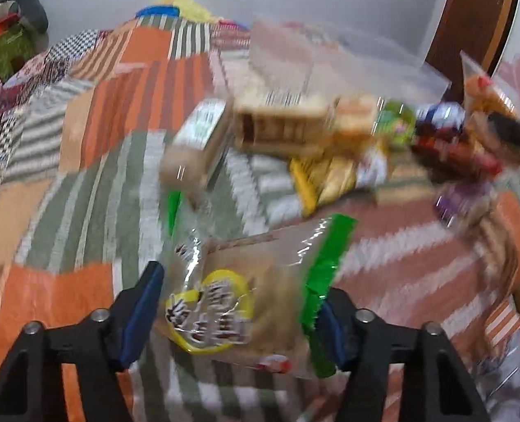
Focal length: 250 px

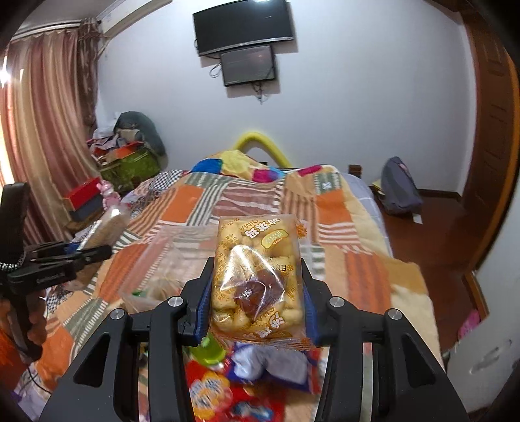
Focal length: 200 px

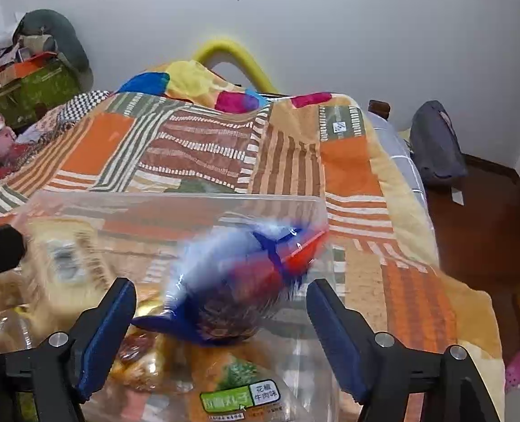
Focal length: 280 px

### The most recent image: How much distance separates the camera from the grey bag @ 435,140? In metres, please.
Roughly 1.175 m.

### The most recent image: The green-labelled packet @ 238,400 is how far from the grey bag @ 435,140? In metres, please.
Roughly 1.468 m.

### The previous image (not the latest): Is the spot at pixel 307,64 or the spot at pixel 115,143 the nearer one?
The spot at pixel 307,64.

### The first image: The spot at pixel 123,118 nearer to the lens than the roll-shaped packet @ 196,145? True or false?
False.

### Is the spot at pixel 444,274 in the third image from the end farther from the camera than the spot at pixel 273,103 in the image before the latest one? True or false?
False.

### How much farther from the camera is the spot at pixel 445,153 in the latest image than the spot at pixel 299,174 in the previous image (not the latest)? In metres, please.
0.425 m.

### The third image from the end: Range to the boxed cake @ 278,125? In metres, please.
Roughly 0.179 m.

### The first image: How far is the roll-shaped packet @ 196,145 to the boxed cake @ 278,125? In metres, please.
Roughly 0.062 m.

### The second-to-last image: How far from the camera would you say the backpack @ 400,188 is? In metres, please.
Roughly 1.173 m.

